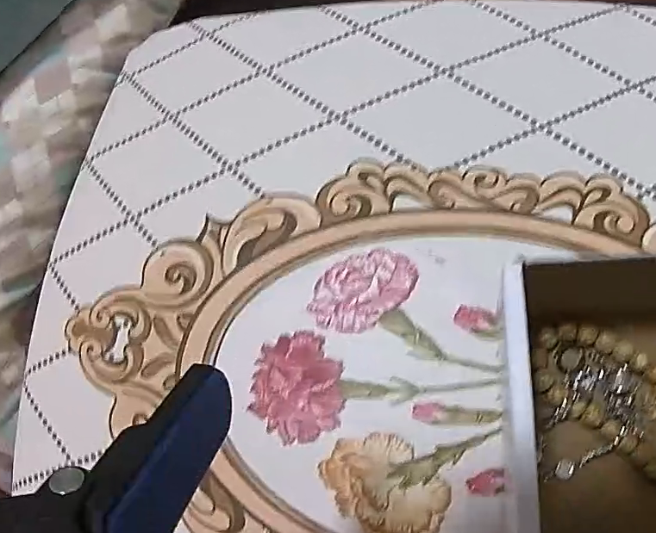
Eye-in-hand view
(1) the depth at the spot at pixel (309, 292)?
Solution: 0.243 m
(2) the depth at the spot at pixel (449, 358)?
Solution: 0.216 m
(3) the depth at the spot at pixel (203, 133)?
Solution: 0.294 m
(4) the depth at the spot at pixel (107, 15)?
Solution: 0.372 m
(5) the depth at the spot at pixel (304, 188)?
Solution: 0.264 m
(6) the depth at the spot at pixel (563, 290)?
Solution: 0.168 m
